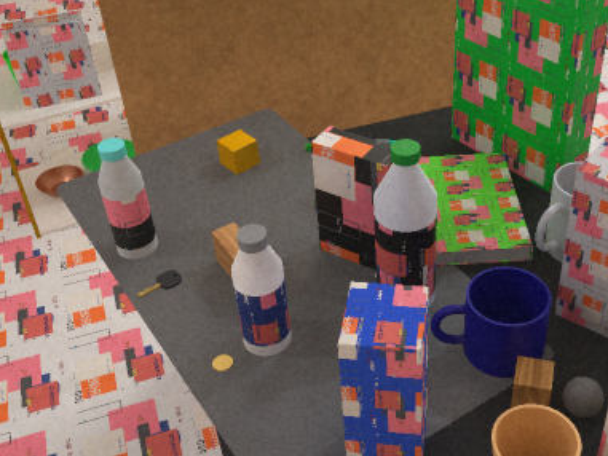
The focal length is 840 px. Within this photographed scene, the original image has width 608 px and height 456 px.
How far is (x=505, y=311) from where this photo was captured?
2.992 feet

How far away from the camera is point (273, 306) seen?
87.0 centimetres

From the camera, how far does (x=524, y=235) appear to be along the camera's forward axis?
3.260ft

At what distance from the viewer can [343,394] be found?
0.700 meters

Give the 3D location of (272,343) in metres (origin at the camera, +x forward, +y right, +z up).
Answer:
(0.900, -0.033, -0.123)

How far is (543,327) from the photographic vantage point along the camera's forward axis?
2.720 feet

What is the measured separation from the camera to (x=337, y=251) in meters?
1.019

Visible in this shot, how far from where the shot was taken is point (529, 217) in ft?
3.456

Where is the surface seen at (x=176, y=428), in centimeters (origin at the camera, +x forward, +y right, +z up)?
(160.6, -23.7, -37.4)

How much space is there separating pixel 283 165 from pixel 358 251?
9.35 inches

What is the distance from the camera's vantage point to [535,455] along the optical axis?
732 millimetres

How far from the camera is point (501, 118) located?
1.100 meters

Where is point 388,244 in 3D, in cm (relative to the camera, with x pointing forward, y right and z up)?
(88.1, 8.9, -1.8)
